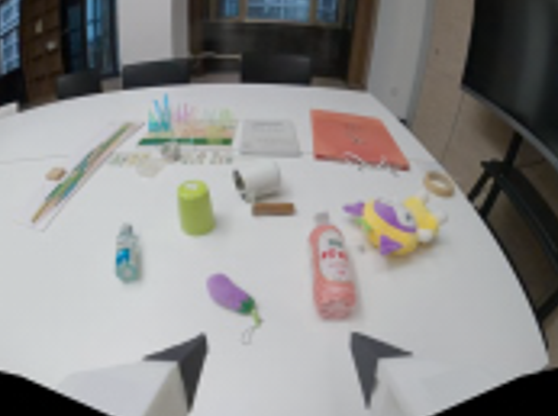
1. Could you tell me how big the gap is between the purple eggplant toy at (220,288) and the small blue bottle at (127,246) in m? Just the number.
0.129
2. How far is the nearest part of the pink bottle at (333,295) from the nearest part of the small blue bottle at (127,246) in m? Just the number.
0.290
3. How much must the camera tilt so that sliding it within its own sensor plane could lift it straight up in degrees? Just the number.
40
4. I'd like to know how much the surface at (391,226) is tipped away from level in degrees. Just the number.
39
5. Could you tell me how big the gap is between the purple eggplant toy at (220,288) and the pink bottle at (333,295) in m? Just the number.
0.084
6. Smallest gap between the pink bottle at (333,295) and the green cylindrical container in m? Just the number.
0.188
